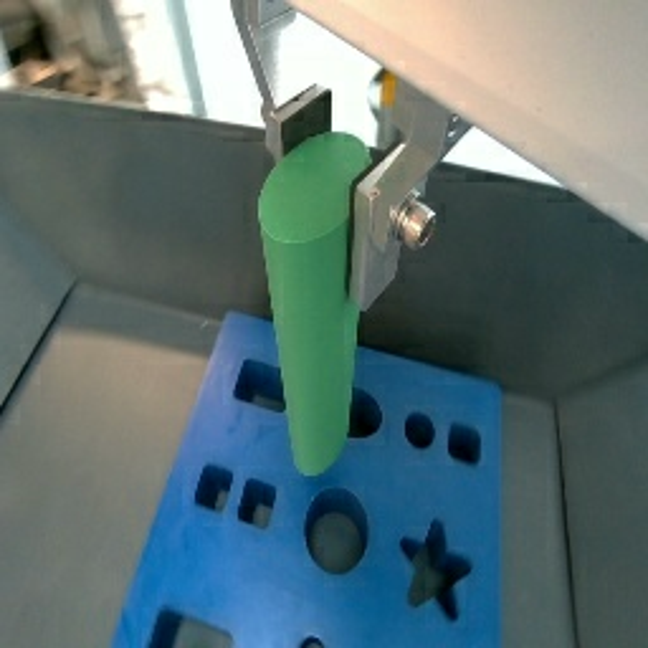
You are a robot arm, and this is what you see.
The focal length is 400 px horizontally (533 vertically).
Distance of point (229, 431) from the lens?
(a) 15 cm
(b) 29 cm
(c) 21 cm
b

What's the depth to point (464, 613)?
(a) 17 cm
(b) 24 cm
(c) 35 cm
b

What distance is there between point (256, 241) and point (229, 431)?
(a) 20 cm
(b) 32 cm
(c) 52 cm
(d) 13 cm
d

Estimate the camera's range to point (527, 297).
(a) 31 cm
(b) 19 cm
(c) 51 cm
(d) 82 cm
a

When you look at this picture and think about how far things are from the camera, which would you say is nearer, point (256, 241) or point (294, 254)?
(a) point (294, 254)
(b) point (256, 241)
a

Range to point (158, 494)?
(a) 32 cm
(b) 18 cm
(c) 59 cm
a

